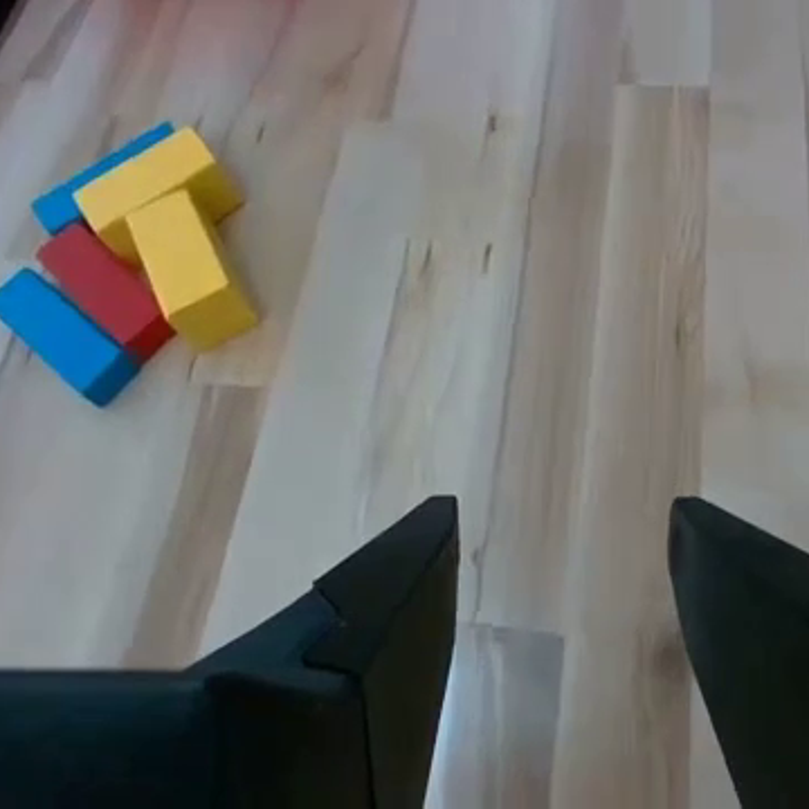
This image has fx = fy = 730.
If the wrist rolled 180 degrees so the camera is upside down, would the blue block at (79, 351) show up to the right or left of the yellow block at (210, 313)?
Right

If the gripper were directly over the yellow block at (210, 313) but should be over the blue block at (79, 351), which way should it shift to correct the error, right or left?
Left

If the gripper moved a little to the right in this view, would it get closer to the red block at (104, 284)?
No

